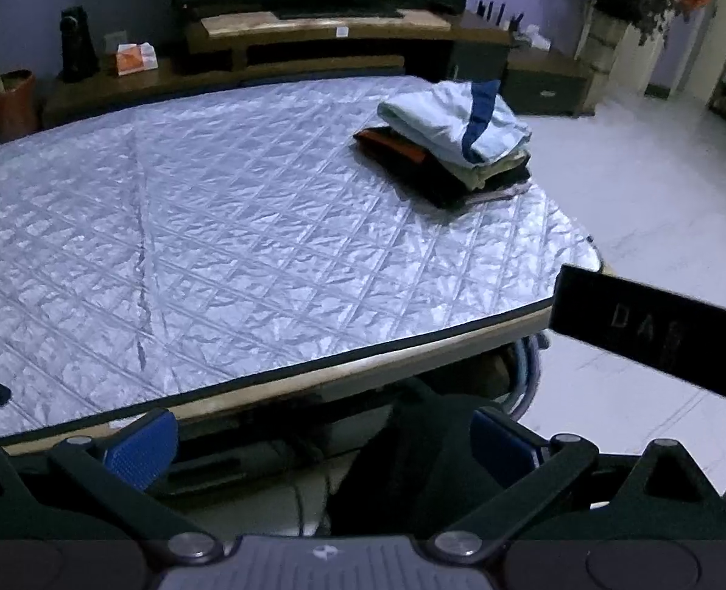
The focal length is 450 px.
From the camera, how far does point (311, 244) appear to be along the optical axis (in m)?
0.576

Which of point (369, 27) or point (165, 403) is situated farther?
point (369, 27)

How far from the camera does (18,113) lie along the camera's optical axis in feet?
3.146

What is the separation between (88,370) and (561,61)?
7.239 feet

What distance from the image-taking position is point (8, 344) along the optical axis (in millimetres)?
416

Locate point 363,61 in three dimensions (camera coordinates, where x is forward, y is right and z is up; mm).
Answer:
(1331, 15, 749)

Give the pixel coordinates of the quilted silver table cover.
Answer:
(204, 233)

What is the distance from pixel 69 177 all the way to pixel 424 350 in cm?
61.3

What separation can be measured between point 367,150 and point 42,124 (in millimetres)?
1085

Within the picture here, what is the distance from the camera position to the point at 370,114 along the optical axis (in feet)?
2.706

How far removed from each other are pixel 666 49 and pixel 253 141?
3.283 metres

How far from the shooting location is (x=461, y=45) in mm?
1427

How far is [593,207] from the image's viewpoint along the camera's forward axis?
57.31 inches

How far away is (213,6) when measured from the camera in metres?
1.152

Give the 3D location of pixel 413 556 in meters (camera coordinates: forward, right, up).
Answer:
(0.056, 0.008, -0.036)

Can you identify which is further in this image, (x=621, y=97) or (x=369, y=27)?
(x=621, y=97)

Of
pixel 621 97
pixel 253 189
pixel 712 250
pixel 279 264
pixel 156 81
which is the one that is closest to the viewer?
pixel 279 264

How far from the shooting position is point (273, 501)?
27.57 inches
